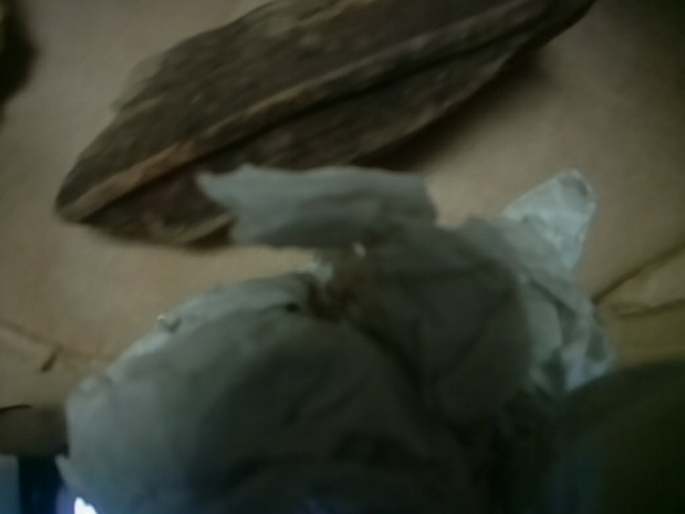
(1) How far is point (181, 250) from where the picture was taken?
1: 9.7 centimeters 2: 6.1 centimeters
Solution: 2
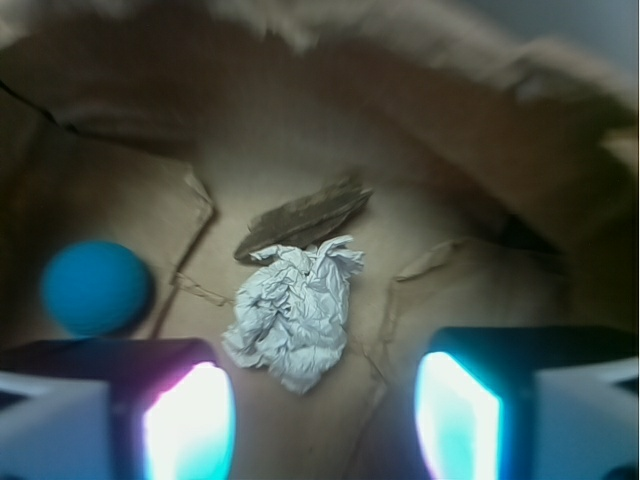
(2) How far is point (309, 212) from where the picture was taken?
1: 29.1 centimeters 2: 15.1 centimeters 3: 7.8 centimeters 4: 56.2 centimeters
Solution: 2
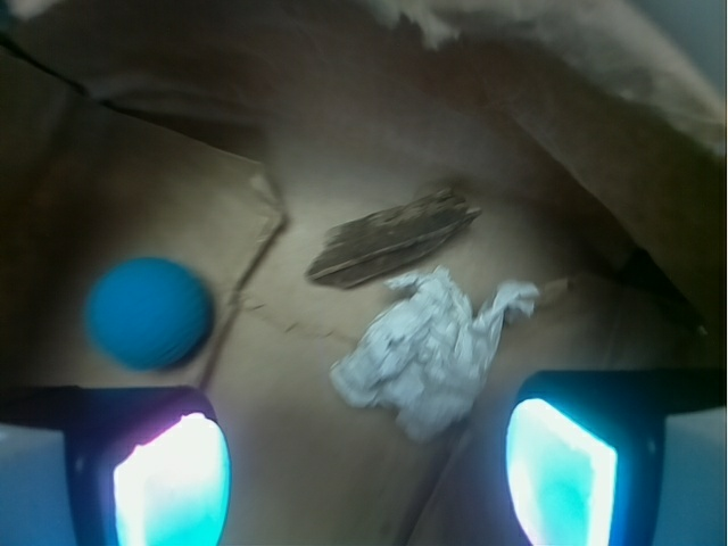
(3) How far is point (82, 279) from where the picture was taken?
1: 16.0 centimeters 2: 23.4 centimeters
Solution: 1
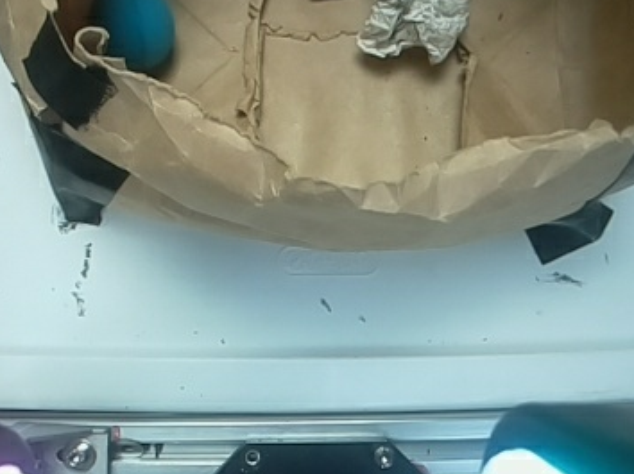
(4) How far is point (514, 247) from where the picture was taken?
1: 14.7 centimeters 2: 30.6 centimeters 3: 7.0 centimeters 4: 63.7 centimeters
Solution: 2
